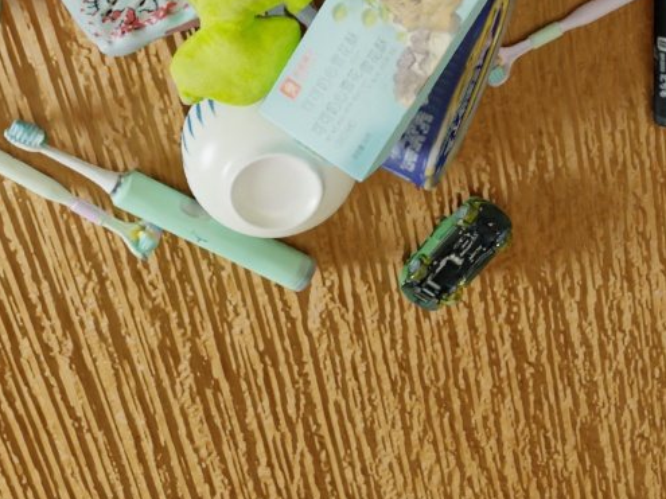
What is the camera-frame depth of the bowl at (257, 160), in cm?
78.5
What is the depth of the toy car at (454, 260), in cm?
86.0
